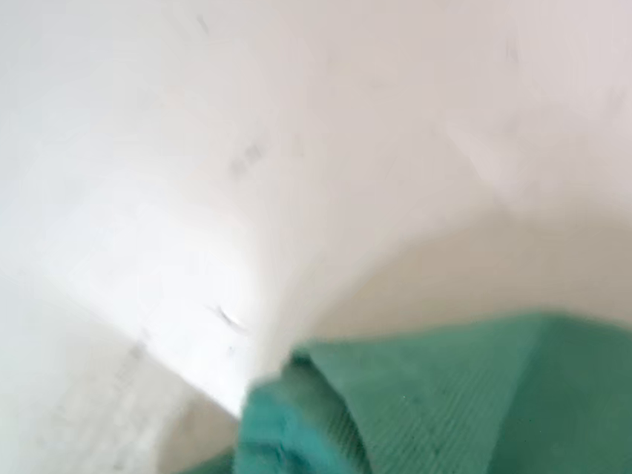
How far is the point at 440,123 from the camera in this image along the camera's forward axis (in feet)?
0.477

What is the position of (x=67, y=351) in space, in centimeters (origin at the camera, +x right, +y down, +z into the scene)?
(-7.3, 3.4, 16.7)

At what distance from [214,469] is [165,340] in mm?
40

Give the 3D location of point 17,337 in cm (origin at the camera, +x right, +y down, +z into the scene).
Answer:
(-8.8, 3.0, 17.0)

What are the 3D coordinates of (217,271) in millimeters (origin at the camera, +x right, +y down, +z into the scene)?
(-28, 11, 158)

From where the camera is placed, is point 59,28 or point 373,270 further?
point 59,28

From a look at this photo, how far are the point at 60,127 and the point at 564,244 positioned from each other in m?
0.151

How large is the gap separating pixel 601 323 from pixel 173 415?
133 mm

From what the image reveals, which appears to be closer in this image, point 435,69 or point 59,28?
point 435,69

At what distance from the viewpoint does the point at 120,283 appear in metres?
0.164

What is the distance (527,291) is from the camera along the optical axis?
0.452 ft

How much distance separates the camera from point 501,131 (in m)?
0.141

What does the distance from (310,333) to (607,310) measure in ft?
0.295

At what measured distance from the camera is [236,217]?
0.516 feet

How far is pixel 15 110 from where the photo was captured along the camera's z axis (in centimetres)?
17.2

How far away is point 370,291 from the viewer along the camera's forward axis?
0.148 metres

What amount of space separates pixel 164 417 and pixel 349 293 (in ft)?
0.224

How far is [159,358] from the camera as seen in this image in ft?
0.529

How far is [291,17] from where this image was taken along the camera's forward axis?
156mm

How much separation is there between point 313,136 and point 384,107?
2.2cm
